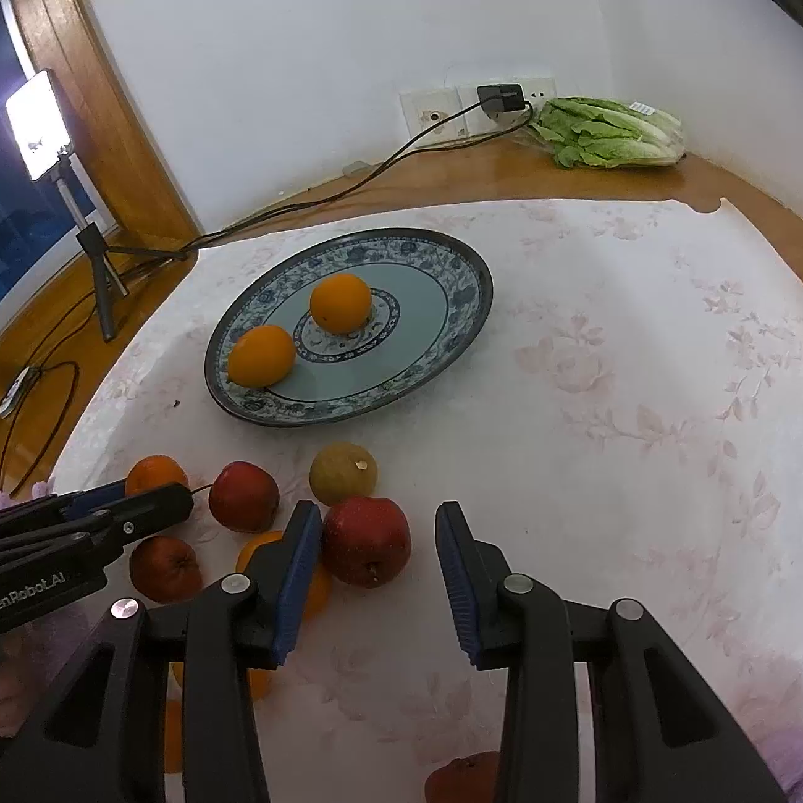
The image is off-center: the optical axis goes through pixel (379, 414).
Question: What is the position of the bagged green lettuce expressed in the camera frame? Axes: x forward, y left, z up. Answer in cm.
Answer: (29.2, -24.4, 32.5)

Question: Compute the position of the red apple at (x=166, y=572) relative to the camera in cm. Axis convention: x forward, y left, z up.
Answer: (13.0, 9.0, -6.5)

